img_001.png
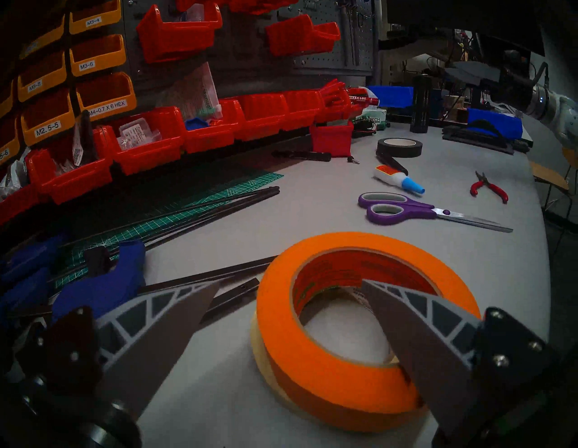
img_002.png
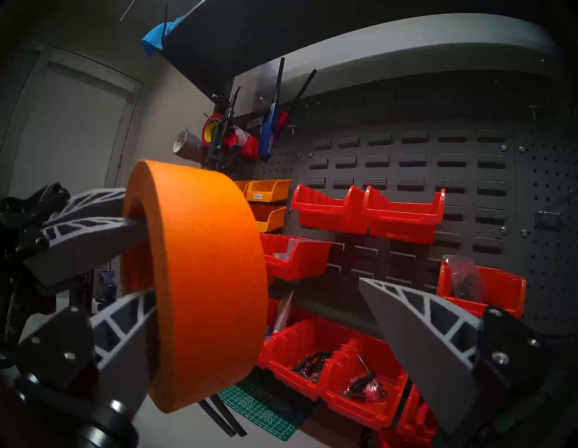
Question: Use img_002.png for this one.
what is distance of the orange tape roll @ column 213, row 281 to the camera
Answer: 7.0 cm.

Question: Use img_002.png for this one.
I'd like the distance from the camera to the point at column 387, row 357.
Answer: 36.1 cm.

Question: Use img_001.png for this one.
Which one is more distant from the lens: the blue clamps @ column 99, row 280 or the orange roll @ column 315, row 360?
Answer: The blue clamps.

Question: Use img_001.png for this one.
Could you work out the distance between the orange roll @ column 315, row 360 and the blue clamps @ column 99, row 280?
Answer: 19.2 cm.

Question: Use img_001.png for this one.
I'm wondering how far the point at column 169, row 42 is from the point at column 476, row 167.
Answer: 63.7 cm.

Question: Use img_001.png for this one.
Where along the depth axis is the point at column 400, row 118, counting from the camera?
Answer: 104.4 cm.

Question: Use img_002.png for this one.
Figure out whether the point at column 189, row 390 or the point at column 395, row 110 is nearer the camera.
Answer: The point at column 189, row 390.

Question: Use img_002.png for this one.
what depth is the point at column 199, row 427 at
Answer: 28.6 cm.

